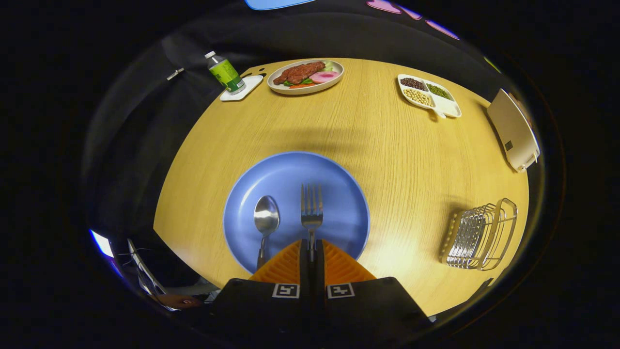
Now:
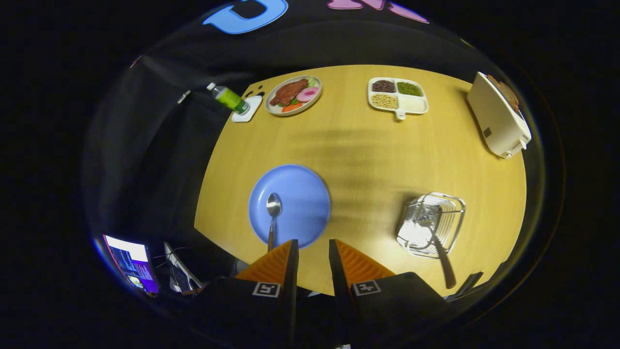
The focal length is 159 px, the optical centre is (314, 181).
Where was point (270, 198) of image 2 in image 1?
[261, 204]
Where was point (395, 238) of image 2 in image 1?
[439, 258]
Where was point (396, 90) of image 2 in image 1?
[427, 89]
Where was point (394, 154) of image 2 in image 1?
[437, 155]
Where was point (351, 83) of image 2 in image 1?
[375, 74]
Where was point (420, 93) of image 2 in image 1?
[450, 97]
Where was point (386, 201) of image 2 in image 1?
[432, 213]
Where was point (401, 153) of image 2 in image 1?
[443, 156]
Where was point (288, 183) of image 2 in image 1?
[293, 178]
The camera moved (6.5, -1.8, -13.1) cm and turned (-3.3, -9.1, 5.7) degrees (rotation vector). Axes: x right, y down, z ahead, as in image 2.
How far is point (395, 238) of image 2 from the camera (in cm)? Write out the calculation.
In image 1: (439, 258)
Lens distortion: too large to triangulate
Depth ≈ 25.6 cm
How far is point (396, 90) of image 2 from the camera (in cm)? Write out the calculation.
In image 1: (427, 89)
Lens distortion: too large to triangulate
Depth ≈ 32.0 cm
